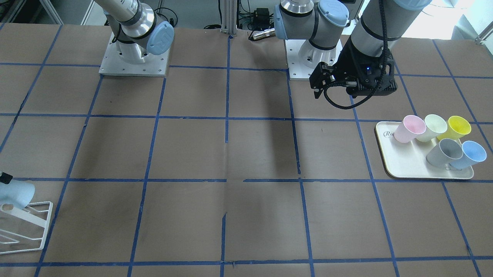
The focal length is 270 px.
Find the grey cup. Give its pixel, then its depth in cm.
(447, 151), 88.7 cm
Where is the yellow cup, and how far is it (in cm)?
(457, 127), 93.3 cm
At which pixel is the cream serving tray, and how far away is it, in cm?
(407, 160), 91.6 cm
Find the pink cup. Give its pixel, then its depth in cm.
(411, 126), 93.3 cm
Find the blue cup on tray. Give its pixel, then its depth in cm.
(473, 153), 88.1 cm
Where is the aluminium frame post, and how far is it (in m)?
(229, 7), 1.091 m
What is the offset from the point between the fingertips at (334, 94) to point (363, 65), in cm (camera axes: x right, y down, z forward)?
-0.1, -2.4, -16.2
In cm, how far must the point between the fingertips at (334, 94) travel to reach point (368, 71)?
16.5
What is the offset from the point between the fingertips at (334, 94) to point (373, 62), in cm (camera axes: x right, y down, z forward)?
1.3, -2.8, -17.0
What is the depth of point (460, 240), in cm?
79.6
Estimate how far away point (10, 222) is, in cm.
75.0
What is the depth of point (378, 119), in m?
1.000
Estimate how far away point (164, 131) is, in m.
0.938
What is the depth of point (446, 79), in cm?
112.2
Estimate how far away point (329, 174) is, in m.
0.879
